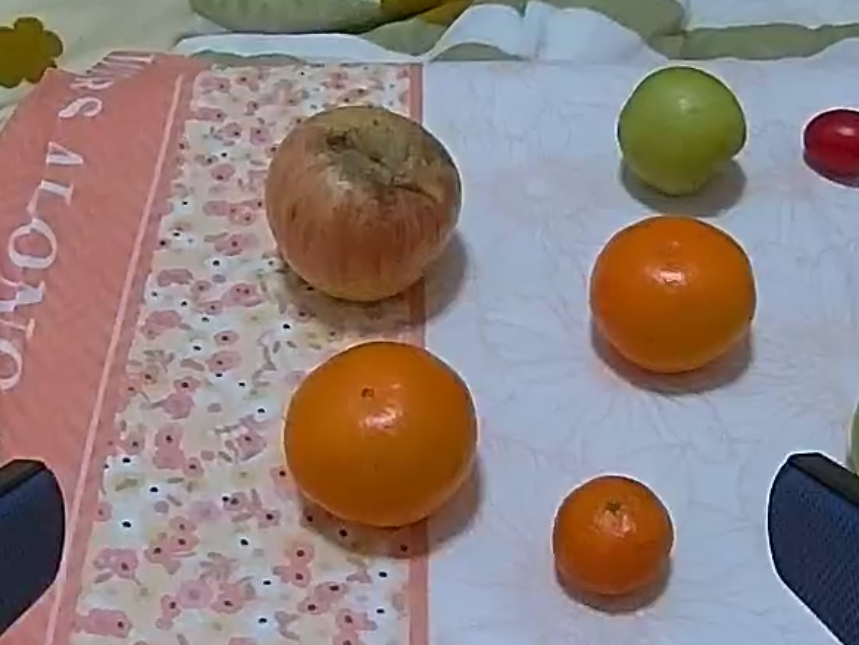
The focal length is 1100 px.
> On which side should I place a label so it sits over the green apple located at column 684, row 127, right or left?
right
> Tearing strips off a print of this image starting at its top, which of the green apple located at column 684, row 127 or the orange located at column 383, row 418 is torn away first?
the green apple
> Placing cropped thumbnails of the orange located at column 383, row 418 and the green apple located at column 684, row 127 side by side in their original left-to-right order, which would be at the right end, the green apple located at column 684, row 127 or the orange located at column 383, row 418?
the green apple
